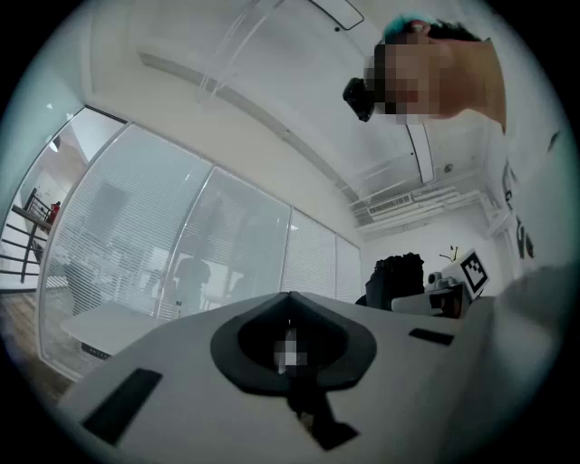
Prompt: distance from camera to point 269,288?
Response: 1.41m.

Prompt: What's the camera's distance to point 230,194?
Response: 1.39m.

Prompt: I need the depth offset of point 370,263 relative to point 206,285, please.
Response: 2.08m.

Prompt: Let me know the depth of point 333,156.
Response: 2.35m.

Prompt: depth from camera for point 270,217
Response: 1.66m.

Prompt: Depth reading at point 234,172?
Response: 1.47m.

